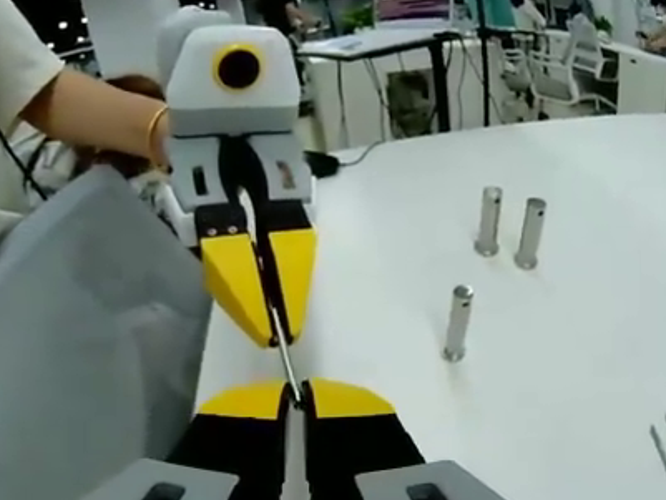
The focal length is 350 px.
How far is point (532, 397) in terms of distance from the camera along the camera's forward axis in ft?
0.651

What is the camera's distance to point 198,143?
17.8cm

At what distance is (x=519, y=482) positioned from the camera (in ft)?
0.506

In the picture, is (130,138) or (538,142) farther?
(538,142)

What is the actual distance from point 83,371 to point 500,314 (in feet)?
1.033

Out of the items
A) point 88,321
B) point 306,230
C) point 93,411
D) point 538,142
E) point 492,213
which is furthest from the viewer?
point 538,142

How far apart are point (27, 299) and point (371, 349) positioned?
0.820ft

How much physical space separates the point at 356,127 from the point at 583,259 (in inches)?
71.45

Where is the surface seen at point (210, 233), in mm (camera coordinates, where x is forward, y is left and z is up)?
(138, 50, 7)

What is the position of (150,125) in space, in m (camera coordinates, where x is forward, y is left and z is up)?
(0.251, 0.150, 0.103)

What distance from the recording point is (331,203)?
1.453ft

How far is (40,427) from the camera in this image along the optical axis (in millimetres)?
138

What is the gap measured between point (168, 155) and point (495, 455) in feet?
0.857

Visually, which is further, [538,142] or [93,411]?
[538,142]

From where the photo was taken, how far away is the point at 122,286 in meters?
0.249

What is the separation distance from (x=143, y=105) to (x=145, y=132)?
0.093 ft

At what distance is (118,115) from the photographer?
25.4cm

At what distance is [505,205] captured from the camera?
0.383 meters

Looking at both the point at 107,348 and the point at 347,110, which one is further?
the point at 347,110

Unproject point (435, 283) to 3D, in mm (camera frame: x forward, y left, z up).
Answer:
(305, -92, -30)

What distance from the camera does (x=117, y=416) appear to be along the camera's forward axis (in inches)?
7.63

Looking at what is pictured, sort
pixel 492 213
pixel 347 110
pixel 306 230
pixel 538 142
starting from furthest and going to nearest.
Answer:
pixel 347 110 → pixel 538 142 → pixel 492 213 → pixel 306 230

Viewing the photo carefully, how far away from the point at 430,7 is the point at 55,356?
0.804m
